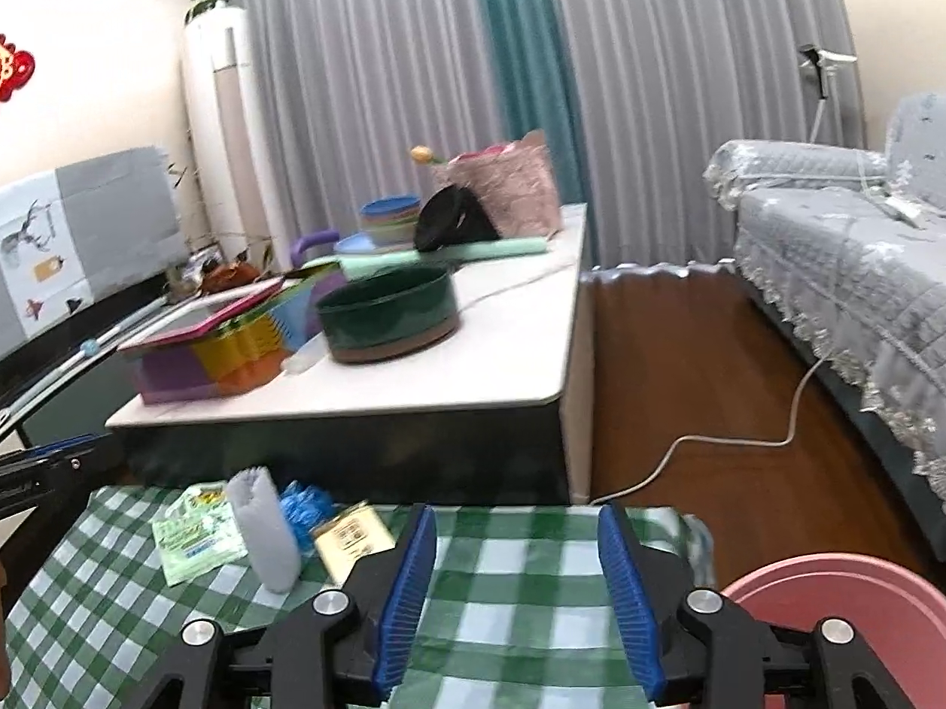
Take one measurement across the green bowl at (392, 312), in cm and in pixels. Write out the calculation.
Actual size ≈ 13.1 cm
Edge pixels: (324, 332), (455, 295)
Size in the image = √((455 - 324)² + (332 - 295)²) = 136 px
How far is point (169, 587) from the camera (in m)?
0.318
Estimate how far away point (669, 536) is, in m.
0.324
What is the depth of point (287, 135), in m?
1.875
